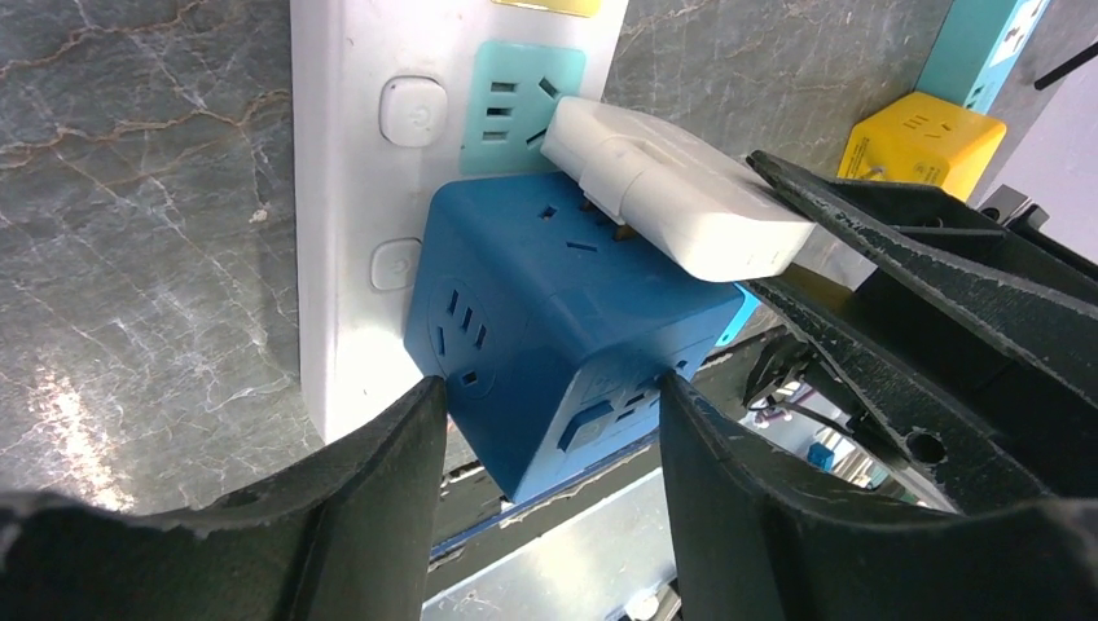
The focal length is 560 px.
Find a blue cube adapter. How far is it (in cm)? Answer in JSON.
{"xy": [557, 337], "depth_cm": 11.1}
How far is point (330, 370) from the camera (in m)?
0.162
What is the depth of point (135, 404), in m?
0.162
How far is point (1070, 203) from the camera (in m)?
0.587
